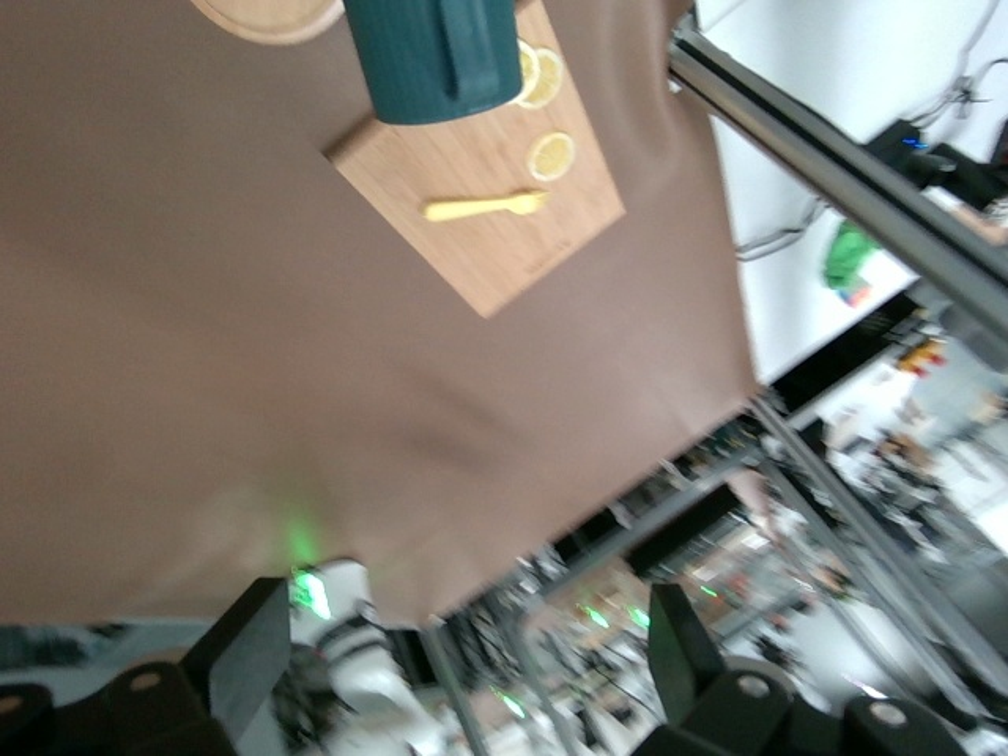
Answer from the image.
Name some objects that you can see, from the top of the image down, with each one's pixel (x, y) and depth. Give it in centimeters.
- lemon slice: [528, 57], 57.6 cm
- teal pitcher: [424, 62], 26.1 cm
- lemon slice: [550, 76], 60.3 cm
- lemon slice: [552, 155], 68.3 cm
- yellow fork: [526, 202], 71.4 cm
- green plastic bag: [851, 248], 122.9 cm
- wooden cutting board: [493, 259], 76.7 cm

